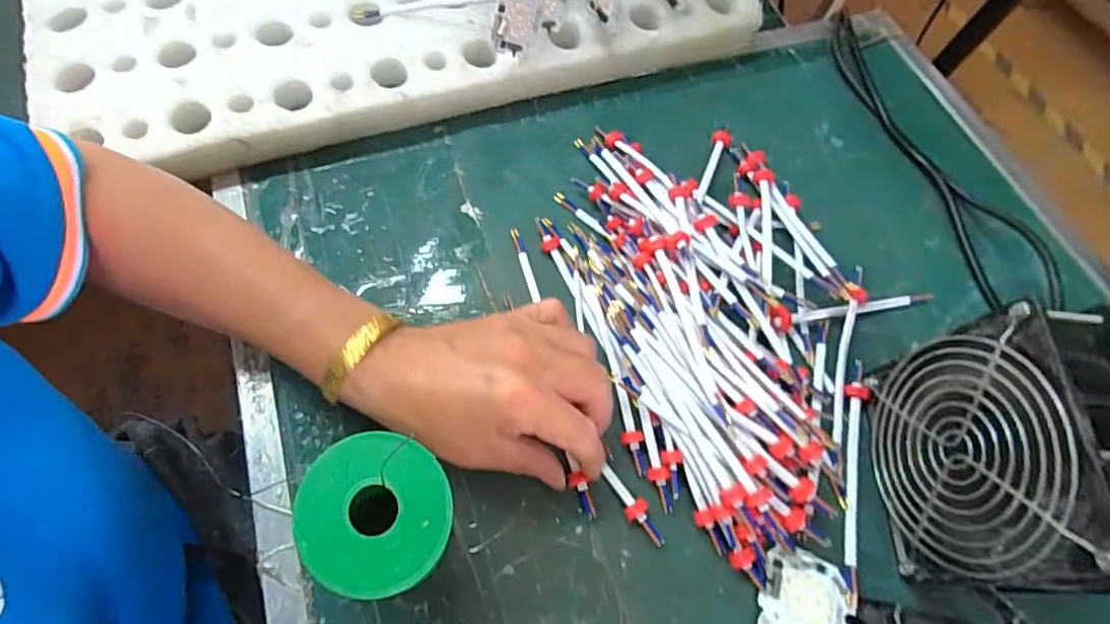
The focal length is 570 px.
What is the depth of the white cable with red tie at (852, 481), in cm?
32.6
